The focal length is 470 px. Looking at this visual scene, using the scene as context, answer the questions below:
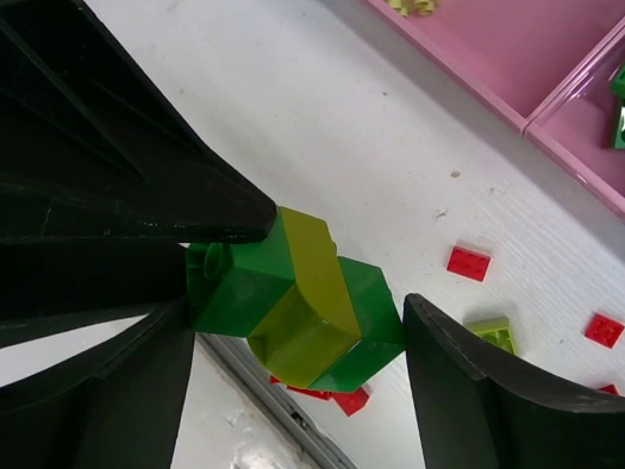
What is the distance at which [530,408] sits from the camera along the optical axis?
0.198ft

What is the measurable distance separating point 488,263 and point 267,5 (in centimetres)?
23.5

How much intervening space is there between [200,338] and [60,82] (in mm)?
319

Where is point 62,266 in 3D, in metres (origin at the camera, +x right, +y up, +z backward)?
(-0.072, -0.009, -0.136)

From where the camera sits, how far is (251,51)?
34.6 centimetres

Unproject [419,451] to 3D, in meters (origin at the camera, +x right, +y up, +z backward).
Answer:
(0.077, -0.157, -0.334)

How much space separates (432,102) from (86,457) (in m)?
0.280

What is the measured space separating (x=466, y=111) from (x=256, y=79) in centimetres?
15.1

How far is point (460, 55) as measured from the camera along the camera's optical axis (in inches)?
11.36

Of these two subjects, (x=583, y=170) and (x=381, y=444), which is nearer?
(x=583, y=170)

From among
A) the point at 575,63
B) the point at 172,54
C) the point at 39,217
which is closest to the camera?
the point at 39,217

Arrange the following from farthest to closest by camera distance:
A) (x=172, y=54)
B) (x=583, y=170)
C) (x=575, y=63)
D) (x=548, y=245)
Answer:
(x=172, y=54) > (x=548, y=245) > (x=575, y=63) > (x=583, y=170)

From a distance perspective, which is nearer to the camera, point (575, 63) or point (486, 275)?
point (575, 63)

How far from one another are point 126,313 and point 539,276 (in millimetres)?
247

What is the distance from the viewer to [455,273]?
0.303m

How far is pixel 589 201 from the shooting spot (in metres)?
0.274

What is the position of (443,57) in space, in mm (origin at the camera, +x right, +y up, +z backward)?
(63, 84, -225)

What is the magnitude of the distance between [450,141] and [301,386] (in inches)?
8.15

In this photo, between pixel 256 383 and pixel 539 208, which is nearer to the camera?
pixel 539 208

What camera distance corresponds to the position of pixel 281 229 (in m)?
0.150

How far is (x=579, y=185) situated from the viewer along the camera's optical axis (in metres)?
0.275

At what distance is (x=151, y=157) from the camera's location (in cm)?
12.1

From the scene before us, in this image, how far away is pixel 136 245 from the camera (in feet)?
0.502
